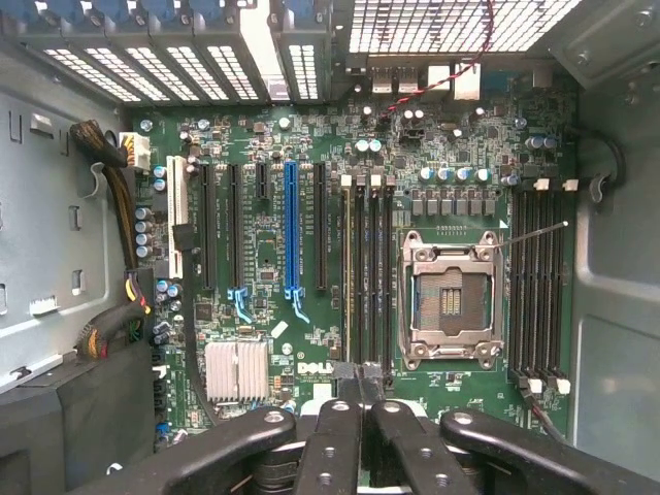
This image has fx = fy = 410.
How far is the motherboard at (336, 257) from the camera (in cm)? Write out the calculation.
Actual span ≈ 31.8 cm
Edge pixels: (140, 262), (572, 251)
Span in the image = √((572 - 140)² + (262 - 251)²) = 432 px
Distance from the camera = focal length × actual span / span in the image = 410 × 31.8 / 432 = 30.2 cm
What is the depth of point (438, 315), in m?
0.296
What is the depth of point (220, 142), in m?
0.293
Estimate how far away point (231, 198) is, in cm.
28.8
